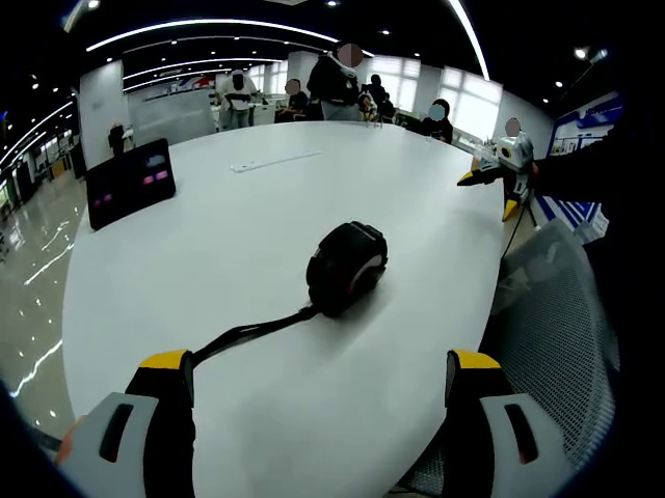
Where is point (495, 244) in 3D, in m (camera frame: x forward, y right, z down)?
(0.394, 0.379, -0.019)

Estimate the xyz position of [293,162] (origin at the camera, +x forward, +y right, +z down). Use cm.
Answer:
(57.7, -9.7, -25.4)

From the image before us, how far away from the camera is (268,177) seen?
481mm

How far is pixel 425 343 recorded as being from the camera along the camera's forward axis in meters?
0.212

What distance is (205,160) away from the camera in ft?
1.854

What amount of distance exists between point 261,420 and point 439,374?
18.1 centimetres

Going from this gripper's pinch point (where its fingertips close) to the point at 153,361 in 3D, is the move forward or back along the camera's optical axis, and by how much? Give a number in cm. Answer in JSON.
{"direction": "back", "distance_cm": 4.3}

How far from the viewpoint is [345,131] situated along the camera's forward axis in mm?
1073

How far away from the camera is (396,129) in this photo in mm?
1572

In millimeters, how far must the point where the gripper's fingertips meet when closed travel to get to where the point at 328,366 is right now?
84

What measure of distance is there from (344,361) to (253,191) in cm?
36.6

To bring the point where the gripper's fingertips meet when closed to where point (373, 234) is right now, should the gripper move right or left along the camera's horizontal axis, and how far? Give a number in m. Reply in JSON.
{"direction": "right", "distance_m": 0.039}

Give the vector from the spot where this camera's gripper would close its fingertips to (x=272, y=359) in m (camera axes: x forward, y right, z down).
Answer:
(0.068, -0.055, 0.041)

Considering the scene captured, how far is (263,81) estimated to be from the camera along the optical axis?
499.5cm

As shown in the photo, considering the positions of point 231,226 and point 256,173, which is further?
point 256,173

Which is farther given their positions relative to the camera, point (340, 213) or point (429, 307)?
point (340, 213)

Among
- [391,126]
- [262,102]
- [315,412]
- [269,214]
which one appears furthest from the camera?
[262,102]

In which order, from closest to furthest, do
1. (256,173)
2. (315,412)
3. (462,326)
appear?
(315,412)
(462,326)
(256,173)

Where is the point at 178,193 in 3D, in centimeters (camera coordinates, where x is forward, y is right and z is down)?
(39.9, -33.6, -13.3)

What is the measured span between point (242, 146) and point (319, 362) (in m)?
0.751

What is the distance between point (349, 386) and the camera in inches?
6.75

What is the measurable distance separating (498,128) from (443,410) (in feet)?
19.425

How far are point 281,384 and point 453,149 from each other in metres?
1.816

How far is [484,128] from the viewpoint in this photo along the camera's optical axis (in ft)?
11.925

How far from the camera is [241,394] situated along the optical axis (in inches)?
5.94

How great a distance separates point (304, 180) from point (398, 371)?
16.98 inches
